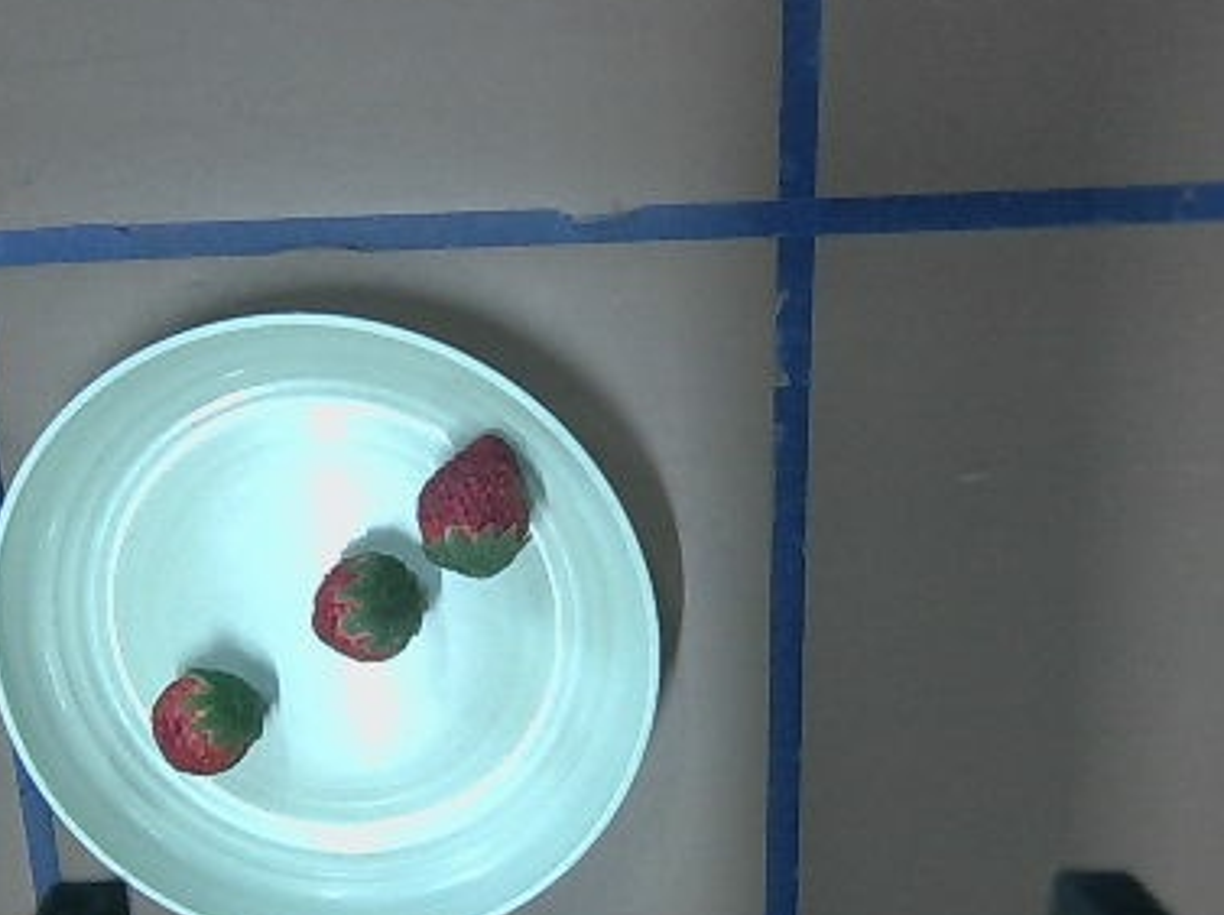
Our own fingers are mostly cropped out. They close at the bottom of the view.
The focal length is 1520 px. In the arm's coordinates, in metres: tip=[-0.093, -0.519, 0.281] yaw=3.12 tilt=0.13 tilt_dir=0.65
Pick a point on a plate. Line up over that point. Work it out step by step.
Plate: at (410, 793)
Going straight down, the gripper lands at: (639, 399)
Offset right in the image ≈ -0.069 m
Offset up in the image ≈ -0.124 m
Image right, in the arm's axes = (cos(yaw), sin(yaw)) = (cos(3.12), sin(3.12)) = (-1.000, 0.022)
Image up, in the arm's axes = (-sin(yaw), cos(yaw)) = (-0.022, -1.000)
Move = offset right · image right + offset up · image up = -0.069 · (-1.000, 0.022) + (-0.124) · (-0.022, -1.000) = (0.072, 0.122) m
New position = tip + move = (-0.093, -0.519) + (0.072, 0.122) = (-0.021, -0.397) m
Length of the move = √(0.072² + 0.122²) = 0.142 m
Lined up before moving (within 0.02 m)? 0.142 ≥ 0.02, so no
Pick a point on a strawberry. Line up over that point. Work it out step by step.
Strawberry: at (475, 498)
Going straight down, the gripper lands at: (639, 399)
Offset right in the image ≈ -0.043 m
Offset up in the image ≈ -0.020 m
Image right, in the arm's axes = (cos(yaw), sin(yaw)) = (cos(3.12), sin(3.12)) = (-1.000, 0.022)
Image up, in the arm's axes = (-sin(yaw), cos(yaw)) = (-0.022, -1.000)
Move = offset right · image right + offset up · image up = -0.043 · (-1.000, 0.022) + (-0.020) · (-0.022, -1.000) = (0.043, 0.019) m
New position = tip + move = (-0.093, -0.519) + (0.043, 0.019) = (-0.050, -0.500) m
Length of the move = √(0.043² + 0.019²) = 0.047 m
Lined up before moving (within 0.02 m)? 0.047 ≥ 0.02, so no
